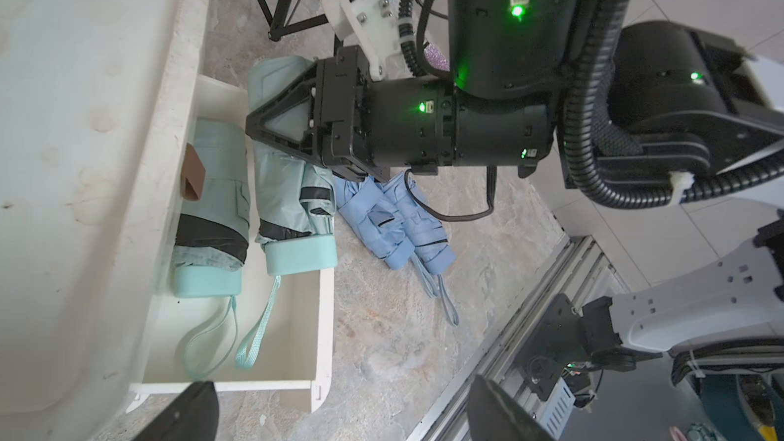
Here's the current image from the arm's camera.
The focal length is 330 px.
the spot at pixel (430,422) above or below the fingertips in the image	Below.
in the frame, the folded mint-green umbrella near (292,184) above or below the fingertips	Above.
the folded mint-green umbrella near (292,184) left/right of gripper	Left.
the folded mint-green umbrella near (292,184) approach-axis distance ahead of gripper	165 millimeters.
